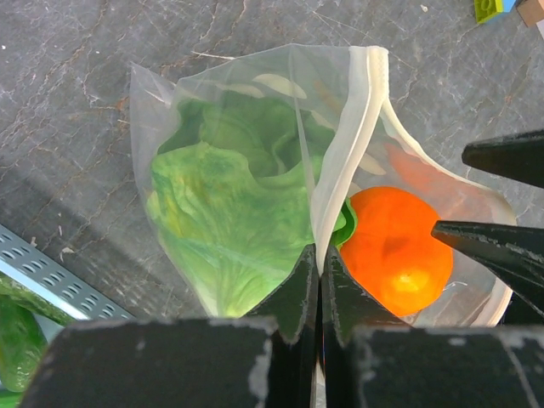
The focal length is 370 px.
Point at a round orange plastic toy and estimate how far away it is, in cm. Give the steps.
Position in the image: (399, 261)
Edges: (351, 204), (442, 289)
Apparent size = √((442 − 351)² + (289 − 204)²) = 125 px
True size ≈ 7.4 cm
Depth = focal length × true size / apparent size = 370 × 7.4 / 125 = 21.9 cm
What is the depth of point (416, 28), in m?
0.415
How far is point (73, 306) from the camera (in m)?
0.247
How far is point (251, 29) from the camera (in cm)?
34.9
